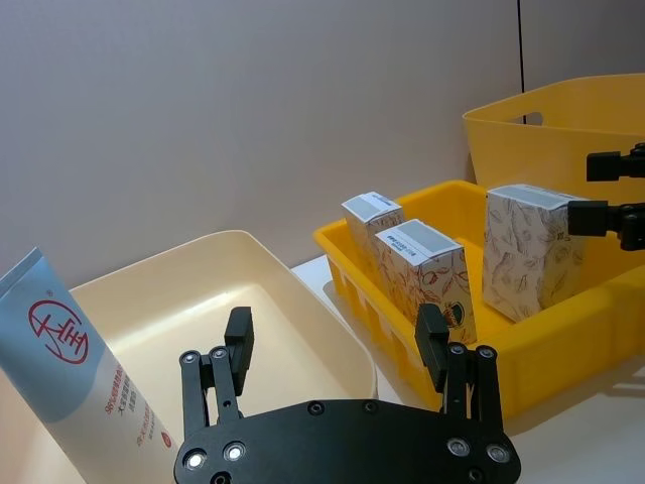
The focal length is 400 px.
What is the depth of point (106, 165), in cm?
40.3
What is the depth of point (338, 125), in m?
0.478
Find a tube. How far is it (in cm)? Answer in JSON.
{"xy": [60, 354], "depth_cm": 19.0}
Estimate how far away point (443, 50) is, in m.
0.498
